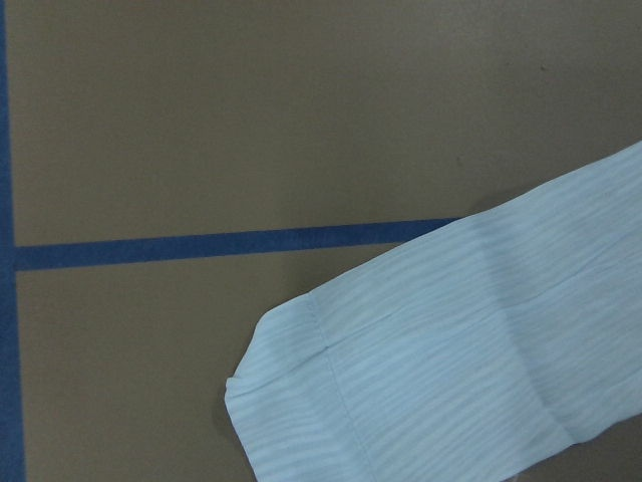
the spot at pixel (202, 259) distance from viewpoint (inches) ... 8.1
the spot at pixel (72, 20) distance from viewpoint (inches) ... 7.9
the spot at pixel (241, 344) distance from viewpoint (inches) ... 8.1
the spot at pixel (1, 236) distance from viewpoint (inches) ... 7.5
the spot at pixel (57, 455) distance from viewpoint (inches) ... 7.5
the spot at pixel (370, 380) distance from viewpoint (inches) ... 8.5
